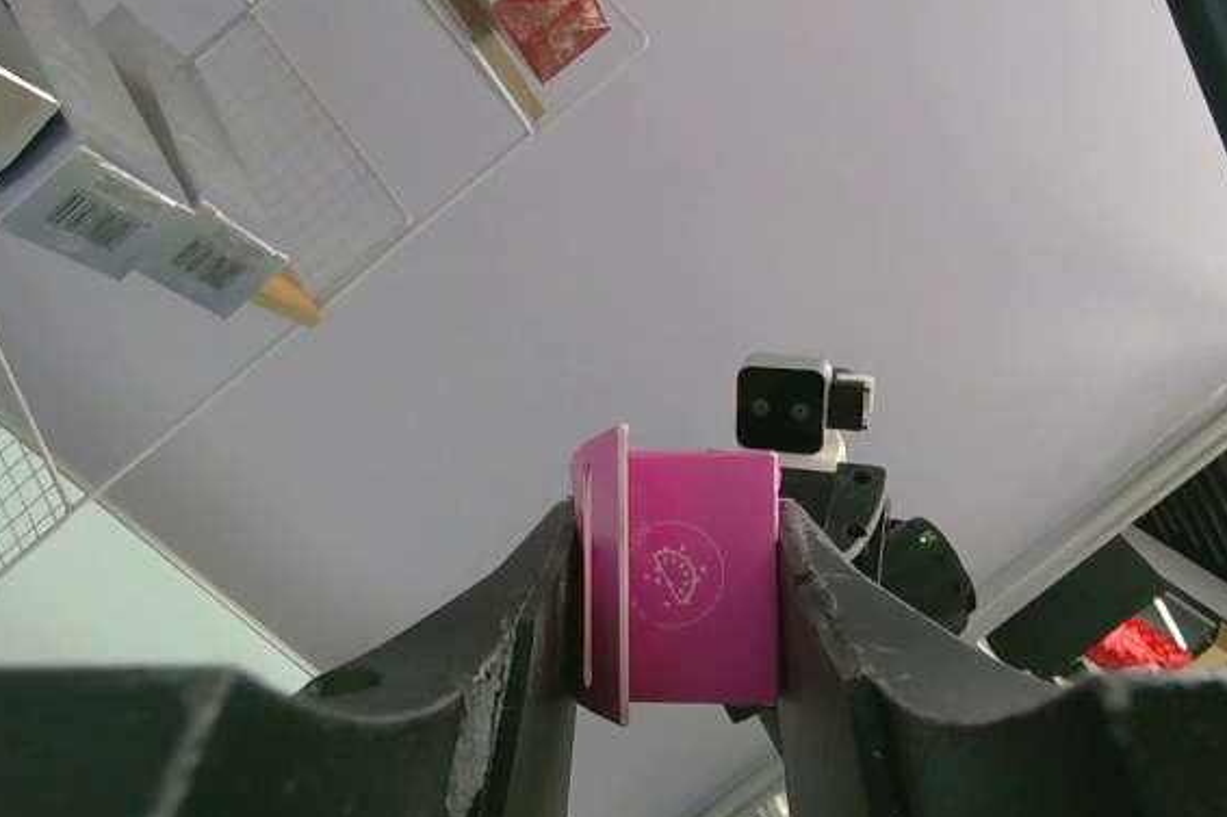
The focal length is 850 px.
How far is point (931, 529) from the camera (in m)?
0.42
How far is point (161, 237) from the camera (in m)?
0.29
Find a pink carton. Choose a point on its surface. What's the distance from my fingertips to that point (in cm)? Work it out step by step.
Where the fingertips would meet: at (677, 519), depth ≈ 14.9 cm
Pink carton: at (677, 525), depth ≈ 12.4 cm
Forward = object depth − fingertip depth = 12.4 − 14.9 = -2.5 cm
Right of the fingertips ≈ 0.0 cm
Down from the fingertips ≈ -0.2 cm
Straight-line distance = √(forward² + right² + down²) = √((-2.5)² + 0.0² + (-0.2)²) = 2.5 cm
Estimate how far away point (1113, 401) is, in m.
0.85
